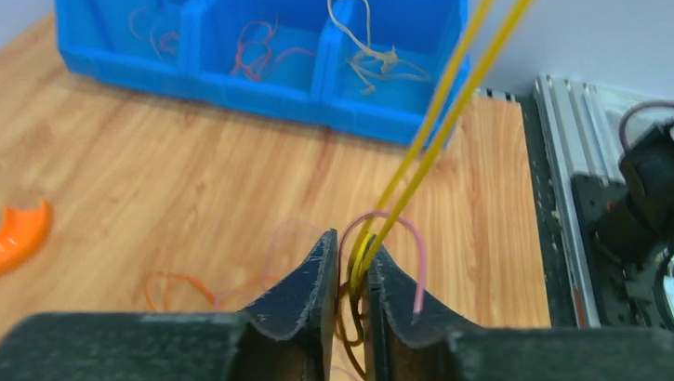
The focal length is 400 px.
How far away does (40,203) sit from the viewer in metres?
0.39

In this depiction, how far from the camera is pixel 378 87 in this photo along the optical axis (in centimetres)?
56.2

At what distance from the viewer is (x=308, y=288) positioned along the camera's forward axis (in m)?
0.09

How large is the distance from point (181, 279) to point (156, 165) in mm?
143

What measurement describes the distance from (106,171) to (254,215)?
16.7 centimetres

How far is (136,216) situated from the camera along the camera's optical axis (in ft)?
1.32

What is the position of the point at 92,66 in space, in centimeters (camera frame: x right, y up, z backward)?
(-28.5, 14.5, -47.8)

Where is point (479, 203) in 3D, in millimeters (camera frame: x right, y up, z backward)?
(163, -14, -453)

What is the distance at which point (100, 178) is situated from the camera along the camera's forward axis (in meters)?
0.43

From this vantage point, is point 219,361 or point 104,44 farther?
point 104,44

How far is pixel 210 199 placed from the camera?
1.386ft

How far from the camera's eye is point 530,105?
607mm

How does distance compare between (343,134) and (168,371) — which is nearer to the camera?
(168,371)

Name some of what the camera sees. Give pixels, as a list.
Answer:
- yellow strands (452, 120)

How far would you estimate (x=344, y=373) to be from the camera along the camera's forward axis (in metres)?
0.33

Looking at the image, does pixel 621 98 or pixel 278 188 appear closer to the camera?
pixel 278 188

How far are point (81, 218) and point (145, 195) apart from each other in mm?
60

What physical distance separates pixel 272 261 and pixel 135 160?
0.20m
